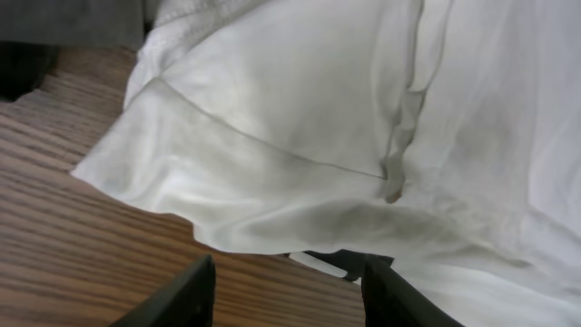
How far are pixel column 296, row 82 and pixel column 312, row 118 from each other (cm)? 2.0 cm.
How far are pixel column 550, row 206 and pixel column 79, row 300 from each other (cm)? 31.7 cm.
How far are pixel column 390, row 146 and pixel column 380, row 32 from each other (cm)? 6.0 cm.
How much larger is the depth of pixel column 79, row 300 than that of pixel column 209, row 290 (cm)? 8.2 cm.
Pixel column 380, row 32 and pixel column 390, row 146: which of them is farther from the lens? Pixel column 390, row 146.
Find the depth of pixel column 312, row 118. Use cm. 14.7 cm.
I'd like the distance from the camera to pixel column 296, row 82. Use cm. 13.8 cm.
